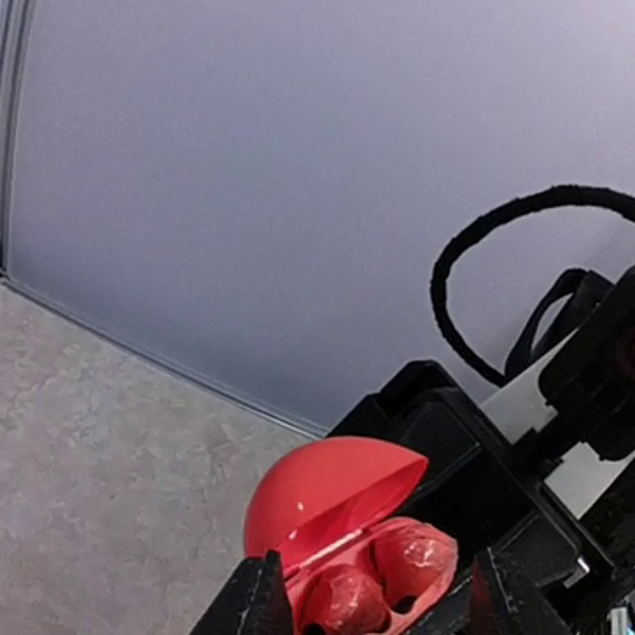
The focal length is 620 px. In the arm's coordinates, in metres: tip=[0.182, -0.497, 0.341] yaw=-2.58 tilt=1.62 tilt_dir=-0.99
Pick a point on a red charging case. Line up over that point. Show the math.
Red charging case: pixel (322, 506)
Where the gripper would land: (365, 603)
Error right in the image ≈ -0.011 m
Error up in the image ≈ 0.011 m
Image right, in the arm's axes = (cos(yaw), sin(yaw)) = (cos(-2.58), sin(-2.58)) = (-0.846, -0.533)
Image up, in the arm's axes = (-sin(yaw), cos(yaw)) = (0.533, -0.846)
Move = error right × image right + error up × image up = -0.011 × (-0.846, -0.533) + 0.011 × (0.533, -0.846) = (0.015, -0.003) m
Goal = tip + move = (0.182, -0.497) + (0.015, -0.003) = (0.197, -0.500) m
Length of the move = √(0.015² + (-0.003)²) = 0.015 m
Lined up before the move (within 0.02 m)? 0.015 < 0.02, so yes
